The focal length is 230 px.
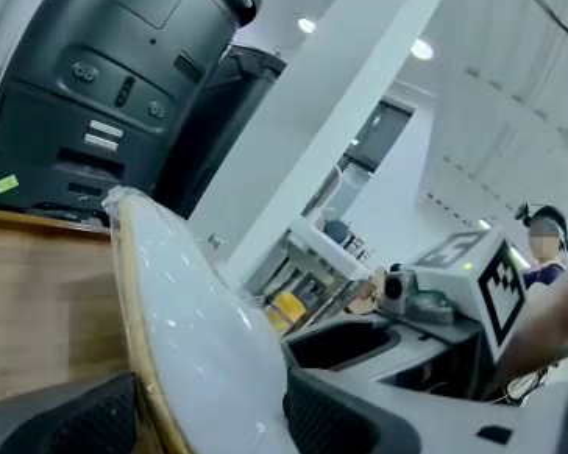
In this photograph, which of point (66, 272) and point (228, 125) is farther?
point (228, 125)

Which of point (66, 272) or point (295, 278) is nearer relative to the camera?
point (66, 272)

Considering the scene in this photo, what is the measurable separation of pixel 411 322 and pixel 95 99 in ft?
2.435

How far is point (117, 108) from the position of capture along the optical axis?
0.509m

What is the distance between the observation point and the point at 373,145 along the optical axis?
6.154m

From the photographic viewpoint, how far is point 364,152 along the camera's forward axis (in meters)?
6.248

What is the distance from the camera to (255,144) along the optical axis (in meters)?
0.735

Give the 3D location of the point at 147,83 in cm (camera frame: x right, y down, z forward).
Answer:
(-34.8, -41.8, 54.1)

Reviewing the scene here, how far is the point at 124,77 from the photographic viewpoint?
0.479 metres

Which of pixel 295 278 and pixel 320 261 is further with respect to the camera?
pixel 295 278

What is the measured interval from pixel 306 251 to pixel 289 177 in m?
0.297

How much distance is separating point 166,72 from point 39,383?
0.761m

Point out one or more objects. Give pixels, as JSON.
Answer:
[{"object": "slippers", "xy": [202, 372]}, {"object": "black machine", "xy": [110, 44]}]

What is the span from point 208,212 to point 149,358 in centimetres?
71.9

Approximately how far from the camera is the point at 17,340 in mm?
78

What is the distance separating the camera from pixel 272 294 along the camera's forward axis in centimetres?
141.7

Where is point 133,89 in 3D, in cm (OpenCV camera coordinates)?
(-37.8, -39.4, 51.8)

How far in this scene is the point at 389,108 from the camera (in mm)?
6174
